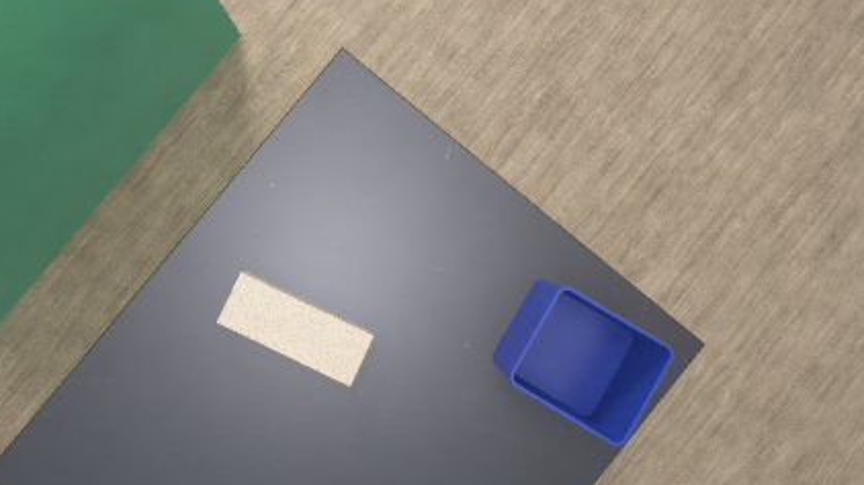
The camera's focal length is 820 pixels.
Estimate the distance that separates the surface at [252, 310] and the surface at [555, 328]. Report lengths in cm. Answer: Around 35.2 centimetres.
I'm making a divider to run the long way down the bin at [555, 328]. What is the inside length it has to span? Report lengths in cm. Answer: Around 12.9 centimetres.
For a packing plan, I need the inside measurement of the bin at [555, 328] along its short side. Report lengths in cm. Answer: Around 11.0 centimetres.
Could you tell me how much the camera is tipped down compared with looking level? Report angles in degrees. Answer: Around 85 degrees.
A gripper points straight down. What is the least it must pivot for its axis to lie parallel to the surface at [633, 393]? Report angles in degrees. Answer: Around 0 degrees.
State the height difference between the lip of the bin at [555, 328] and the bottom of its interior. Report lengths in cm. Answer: Around 11.4 centimetres.
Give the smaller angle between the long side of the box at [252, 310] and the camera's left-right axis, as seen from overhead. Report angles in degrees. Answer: Around 25 degrees.
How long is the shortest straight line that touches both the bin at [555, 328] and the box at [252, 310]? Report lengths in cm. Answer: Around 14.1 centimetres.
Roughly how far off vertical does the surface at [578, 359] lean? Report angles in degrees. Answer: Around 90 degrees.
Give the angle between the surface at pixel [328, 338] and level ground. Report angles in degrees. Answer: Around 0 degrees.
